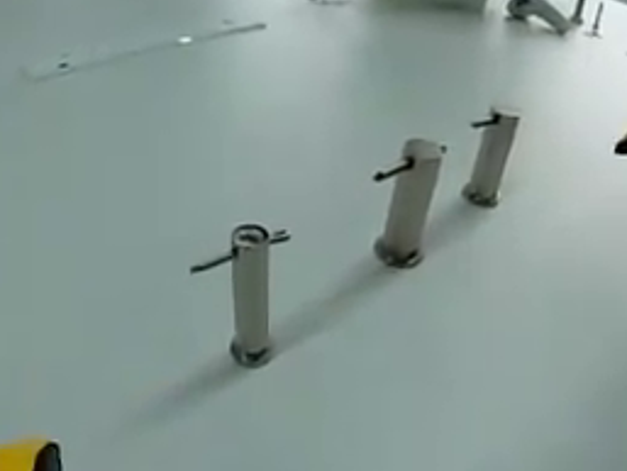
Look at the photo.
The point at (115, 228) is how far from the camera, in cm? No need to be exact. 27 centimetres.
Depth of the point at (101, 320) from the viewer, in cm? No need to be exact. 22 centimetres.
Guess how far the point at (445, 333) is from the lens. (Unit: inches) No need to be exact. 9 inches.
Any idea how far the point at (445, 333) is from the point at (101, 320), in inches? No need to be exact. 6 inches.
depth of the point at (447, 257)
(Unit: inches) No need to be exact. 11 inches.
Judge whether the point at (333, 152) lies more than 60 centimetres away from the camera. No.
